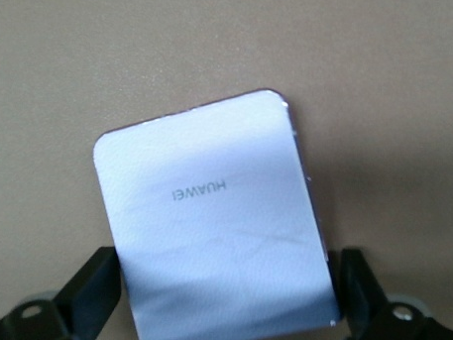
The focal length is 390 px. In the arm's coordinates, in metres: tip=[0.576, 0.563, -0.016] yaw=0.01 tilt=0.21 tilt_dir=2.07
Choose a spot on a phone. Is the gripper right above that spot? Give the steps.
Phone: at (212, 217)
Spot straight below the gripper: (234, 259)
Offset right in the picture ≈ -0.003 m
Offset up in the picture ≈ 0.023 m
Picture right, in the arm's axes = (cos(yaw), sin(yaw)) = (cos(0.01), sin(0.01)) = (1.000, 0.010)
Picture up, in the arm's axes = (-sin(yaw), cos(yaw)) = (-0.010, 1.000)
Move = offset right × picture right + offset up × picture up = -0.003 × (1.000, 0.010) + 0.023 × (-0.010, 1.000) = (-0.003, 0.023) m
Goal = tip + move = (0.576, 0.563) + (-0.003, 0.023) = (0.573, 0.586) m
Distance to move = √((-0.003)² + 0.023²) = 0.023 m
Lined up (within 0.02 m)? 0.023 ≥ 0.02, so no
